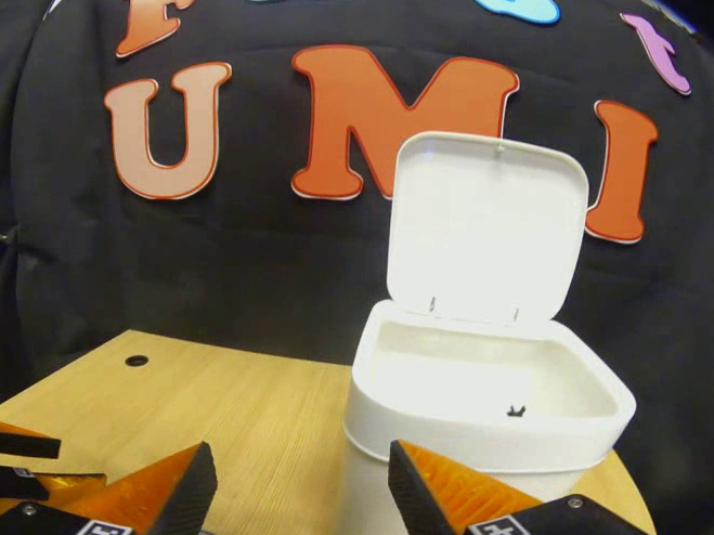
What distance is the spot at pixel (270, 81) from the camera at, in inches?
approx. 17.7 in
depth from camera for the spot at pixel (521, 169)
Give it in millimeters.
approx. 277 mm
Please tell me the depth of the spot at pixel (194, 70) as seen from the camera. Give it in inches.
approx. 17.6 in
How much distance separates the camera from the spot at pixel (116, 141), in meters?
approx. 0.514 m
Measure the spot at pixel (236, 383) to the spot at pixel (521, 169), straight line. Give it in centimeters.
approx. 56.1 cm
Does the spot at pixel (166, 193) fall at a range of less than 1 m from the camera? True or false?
true
